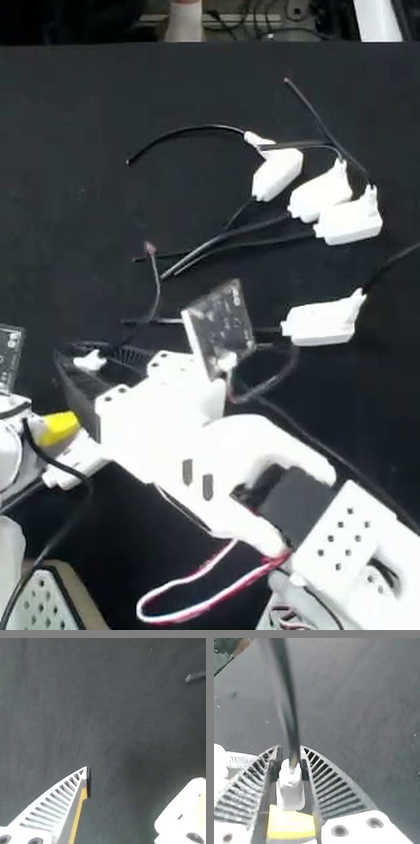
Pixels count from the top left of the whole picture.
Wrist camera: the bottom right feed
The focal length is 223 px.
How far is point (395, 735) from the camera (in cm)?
25.6
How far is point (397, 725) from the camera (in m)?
0.263
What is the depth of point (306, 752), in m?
0.124
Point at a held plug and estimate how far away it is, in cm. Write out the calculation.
Location: (290, 788)
Edge pixels: (276, 785), (303, 783)
Span in the image = sqrt((303 - 276)^2 + (785 - 783)^2) = 27 px
Real span ≈ 1.4 cm
Distance = focal length * real span / span in the image = 223 * 1.4 / 27 = 11.6 cm
